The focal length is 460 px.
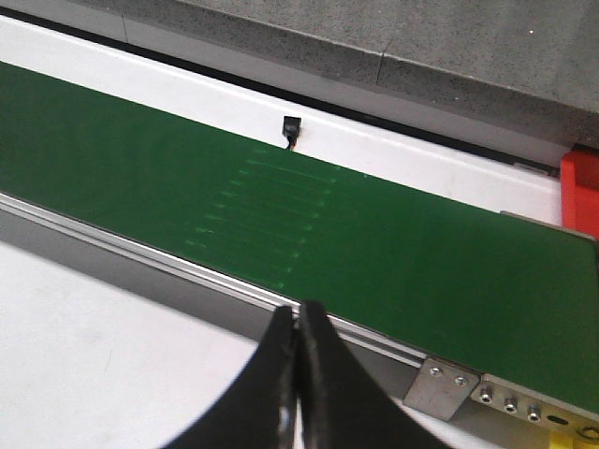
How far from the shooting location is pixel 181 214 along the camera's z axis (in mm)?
350

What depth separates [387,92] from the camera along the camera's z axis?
53.4cm

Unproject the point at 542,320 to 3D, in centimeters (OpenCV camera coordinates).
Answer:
(16.4, 7.1, 31.1)

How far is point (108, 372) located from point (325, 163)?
0.24 meters

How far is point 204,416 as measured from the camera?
69 millimetres

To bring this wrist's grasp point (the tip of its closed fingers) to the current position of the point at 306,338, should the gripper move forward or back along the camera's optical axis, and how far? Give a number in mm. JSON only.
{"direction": "back", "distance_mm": 23}

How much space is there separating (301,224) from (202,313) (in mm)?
104

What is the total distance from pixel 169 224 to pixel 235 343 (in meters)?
0.10

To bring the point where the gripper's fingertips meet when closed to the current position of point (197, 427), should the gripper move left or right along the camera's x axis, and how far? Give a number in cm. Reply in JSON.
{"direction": "left", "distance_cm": 1.7}

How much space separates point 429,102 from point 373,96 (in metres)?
0.07

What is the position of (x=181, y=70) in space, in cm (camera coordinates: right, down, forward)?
(-15.9, -19.7, 63.7)

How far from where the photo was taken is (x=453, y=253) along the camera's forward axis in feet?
1.14

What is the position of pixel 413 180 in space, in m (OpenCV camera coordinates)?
(0.128, -0.037, 0.508)

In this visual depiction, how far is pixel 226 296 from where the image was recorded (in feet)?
1.08

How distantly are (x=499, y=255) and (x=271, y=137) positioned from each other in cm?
29.9

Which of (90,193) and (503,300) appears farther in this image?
(90,193)

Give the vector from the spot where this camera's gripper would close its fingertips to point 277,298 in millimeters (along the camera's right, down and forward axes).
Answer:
(-16, 25, 192)

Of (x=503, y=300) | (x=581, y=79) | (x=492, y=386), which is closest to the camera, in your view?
(x=492, y=386)

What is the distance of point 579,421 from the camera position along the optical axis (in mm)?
269

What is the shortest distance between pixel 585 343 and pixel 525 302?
0.04 metres

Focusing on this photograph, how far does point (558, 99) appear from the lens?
1.521ft

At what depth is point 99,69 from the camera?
62.2 cm

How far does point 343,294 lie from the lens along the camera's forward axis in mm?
312

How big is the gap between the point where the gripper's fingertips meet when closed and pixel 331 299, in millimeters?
194

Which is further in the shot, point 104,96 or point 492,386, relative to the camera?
point 104,96

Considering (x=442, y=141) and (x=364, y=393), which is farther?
(x=442, y=141)

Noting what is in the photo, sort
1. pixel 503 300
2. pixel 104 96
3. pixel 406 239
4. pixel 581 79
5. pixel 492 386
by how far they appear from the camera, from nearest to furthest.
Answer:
pixel 492 386
pixel 503 300
pixel 406 239
pixel 104 96
pixel 581 79
